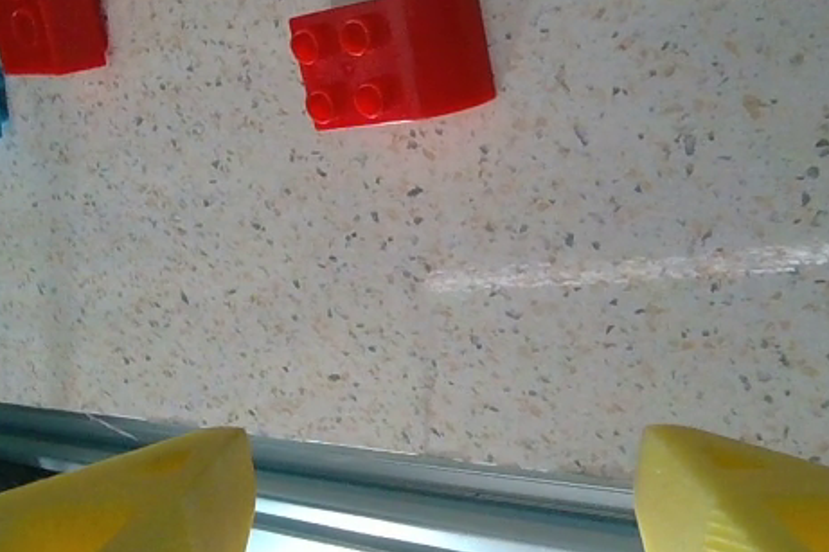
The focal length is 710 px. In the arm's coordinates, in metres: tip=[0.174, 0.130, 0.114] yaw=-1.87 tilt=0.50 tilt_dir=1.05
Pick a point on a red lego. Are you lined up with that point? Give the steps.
Red lego: pixel (403, 56)
Spot straight below the gripper: (633, 205)
Gap right in the image ≈ -0.055 m
Gap up in the image ≈ 0.037 m
Image right, in the arm's axes = (cos(yaw), sin(yaw)) = (cos(-1.87), sin(-1.87)) = (-0.295, -0.956)
Image up, in the arm's axes = (-sin(yaw), cos(yaw)) = (0.956, -0.295)
Move = gap right · image right + gap up · image up = -0.055 · (-0.295, -0.956) + 0.037 · (0.956, -0.295) = (0.052, 0.042) m
Target = tip + move = (0.174, 0.130) + (0.052, 0.042) = (0.226, 0.172) m
Distance to move = √(0.052² + 0.042²) = 0.067 m
Lined up (within 0.02 m)? 0.067 ≥ 0.02, so no
